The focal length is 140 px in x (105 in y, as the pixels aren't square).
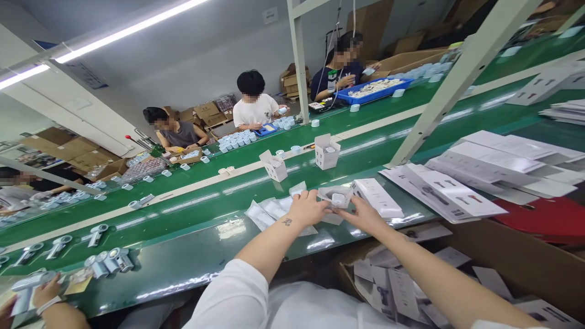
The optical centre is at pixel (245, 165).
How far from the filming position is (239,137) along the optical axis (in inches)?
49.49

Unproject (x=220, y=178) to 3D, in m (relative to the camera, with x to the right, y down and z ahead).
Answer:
(-0.171, 0.113, 0.975)

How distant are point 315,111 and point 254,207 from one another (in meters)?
1.184

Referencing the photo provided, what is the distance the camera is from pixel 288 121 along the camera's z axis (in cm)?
121.2

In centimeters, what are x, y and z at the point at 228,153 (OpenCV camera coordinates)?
(-14.0, -12.9, 121.0)

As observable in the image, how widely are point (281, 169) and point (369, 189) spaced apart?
36.2 centimetres

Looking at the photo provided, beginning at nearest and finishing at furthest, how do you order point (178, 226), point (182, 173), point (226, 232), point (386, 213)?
point (386, 213) < point (226, 232) < point (178, 226) < point (182, 173)

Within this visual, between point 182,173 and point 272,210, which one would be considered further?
point 182,173

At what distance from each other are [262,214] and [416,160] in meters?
0.794

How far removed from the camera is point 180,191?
3.316ft

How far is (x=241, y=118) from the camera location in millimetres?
1423

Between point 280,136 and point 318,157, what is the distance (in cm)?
69.2

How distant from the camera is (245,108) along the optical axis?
1324 mm

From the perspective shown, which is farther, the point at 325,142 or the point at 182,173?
the point at 182,173

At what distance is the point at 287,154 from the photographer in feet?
3.075

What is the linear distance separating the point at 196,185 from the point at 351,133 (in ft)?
3.680

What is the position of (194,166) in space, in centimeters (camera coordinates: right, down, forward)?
(-44.2, 1.4, 125.2)

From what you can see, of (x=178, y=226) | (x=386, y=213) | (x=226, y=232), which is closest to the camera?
(x=386, y=213)

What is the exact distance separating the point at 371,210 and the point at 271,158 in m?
0.449

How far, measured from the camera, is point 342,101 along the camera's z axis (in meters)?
1.195

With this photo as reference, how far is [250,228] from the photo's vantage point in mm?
634

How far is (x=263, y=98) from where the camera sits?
1255 millimetres

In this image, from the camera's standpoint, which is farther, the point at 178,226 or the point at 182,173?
the point at 182,173
